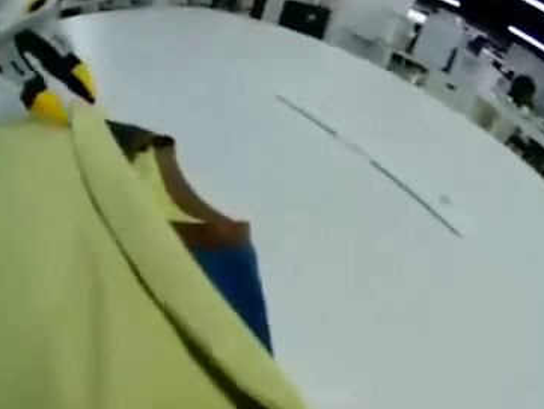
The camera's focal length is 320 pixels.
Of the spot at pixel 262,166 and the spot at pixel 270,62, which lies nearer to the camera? The spot at pixel 262,166
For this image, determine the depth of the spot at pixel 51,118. 25.5 centimetres
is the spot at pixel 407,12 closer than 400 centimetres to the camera Yes
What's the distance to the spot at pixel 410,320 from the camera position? 16.7 centimetres
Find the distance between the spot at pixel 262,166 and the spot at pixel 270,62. 40.6 centimetres
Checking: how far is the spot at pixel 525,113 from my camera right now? 358.9 centimetres
